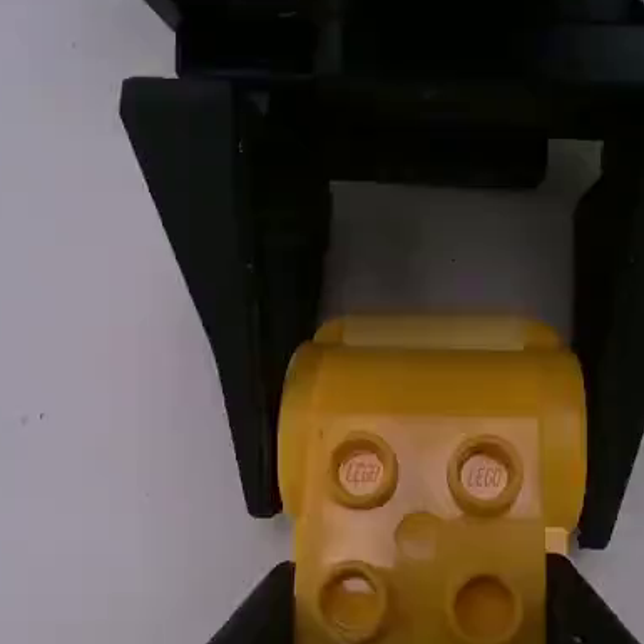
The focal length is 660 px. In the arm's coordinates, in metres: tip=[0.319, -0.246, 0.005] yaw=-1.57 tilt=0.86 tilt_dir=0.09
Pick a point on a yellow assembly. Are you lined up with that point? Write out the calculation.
Yellow assembly: pixel (420, 529)
Where the gripper would land if lowered vertically: (420, 596)
Gap right in the image ≈ 0.001 m
Gap up in the image ≈ 0.008 m
Image right, in the arm's axes = (cos(yaw), sin(yaw)) = (cos(-1.57), sin(-1.57)) = (0.001, -1.000)
Image up, in the arm's axes = (-sin(yaw), cos(yaw)) = (1.000, 0.001)
Move = gap right * image right + gap up * image up = 0.001 * (0.001, -1.000) + 0.008 * (1.000, 0.001) = (0.008, -0.001) m
New position = tip + move = (0.319, -0.246) + (0.008, -0.001) = (0.327, -0.247) m
Length of the move = sqrt(0.008^2 + (-0.001)^2) = 0.008 m
Lined up (within 0.02 m)? 0.008 < 0.02, so yes
